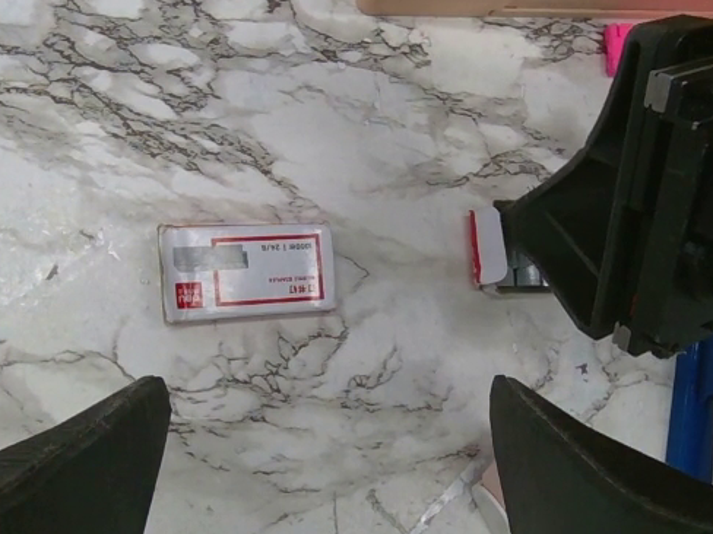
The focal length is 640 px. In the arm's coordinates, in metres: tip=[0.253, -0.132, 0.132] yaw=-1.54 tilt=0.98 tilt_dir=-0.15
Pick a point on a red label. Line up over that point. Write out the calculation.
Red label: at (249, 273)
Spot straight below the gripper: (261, 379)
Gap right in the image ≈ -0.008 m
Gap up in the image ≈ 0.042 m
Image right, in the arm's axes = (cos(yaw), sin(yaw)) = (cos(-1.54), sin(-1.54)) = (0.031, -1.000)
Image up, in the arm's axes = (-sin(yaw), cos(yaw)) = (1.000, 0.031)
Move = gap right × image right + gap up × image up = -0.008 × (0.031, -1.000) + 0.042 × (1.000, 0.031) = (0.042, 0.009) m
Goal = tip + move = (0.253, -0.132) + (0.042, 0.009) = (0.295, -0.123) m
Length of the move = √(0.042² + 0.009²) = 0.043 m
Already lined up (within 0.02 m)? 0.043 ≥ 0.02, so no
